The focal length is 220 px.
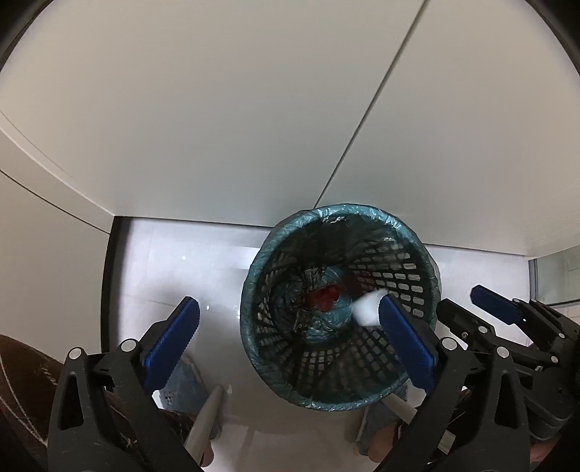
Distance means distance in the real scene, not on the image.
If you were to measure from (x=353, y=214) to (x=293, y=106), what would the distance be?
18.2cm

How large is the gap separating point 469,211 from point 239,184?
335mm

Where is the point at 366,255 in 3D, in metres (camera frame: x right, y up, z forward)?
(0.140, -0.029, 0.379)

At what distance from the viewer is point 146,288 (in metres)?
0.47

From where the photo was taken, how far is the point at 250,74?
0.361ft

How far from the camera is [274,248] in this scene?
0.27 metres

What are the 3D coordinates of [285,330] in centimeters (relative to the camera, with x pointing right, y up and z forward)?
(-0.6, -20.1, 45.9)

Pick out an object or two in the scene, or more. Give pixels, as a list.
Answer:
- green label (367, 310)
- red net (323, 300)
- black mesh waste basket (344, 211)

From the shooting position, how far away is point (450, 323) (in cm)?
11.6

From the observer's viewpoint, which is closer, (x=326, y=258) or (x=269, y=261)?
(x=269, y=261)

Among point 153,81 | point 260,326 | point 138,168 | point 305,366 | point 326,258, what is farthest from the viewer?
point 326,258

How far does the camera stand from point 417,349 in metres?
0.07

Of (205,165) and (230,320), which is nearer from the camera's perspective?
(205,165)

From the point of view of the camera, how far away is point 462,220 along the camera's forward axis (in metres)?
0.29

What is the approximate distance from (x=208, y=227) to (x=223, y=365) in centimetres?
34.1

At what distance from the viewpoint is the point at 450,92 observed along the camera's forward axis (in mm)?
93

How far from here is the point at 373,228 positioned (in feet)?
1.02

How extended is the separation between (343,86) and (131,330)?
0.65 m
